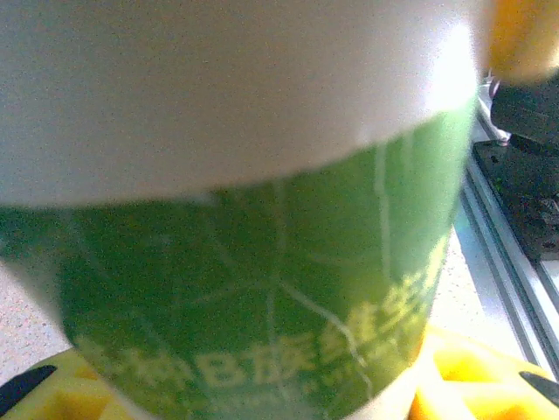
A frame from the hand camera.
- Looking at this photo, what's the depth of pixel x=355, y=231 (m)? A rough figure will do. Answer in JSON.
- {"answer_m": 0.04}
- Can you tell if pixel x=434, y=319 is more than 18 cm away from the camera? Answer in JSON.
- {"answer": true}
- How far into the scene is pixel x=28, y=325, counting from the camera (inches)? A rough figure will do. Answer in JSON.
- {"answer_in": 15}
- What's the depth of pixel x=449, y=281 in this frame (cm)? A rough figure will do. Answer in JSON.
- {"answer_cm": 32}
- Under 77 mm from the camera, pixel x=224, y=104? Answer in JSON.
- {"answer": true}
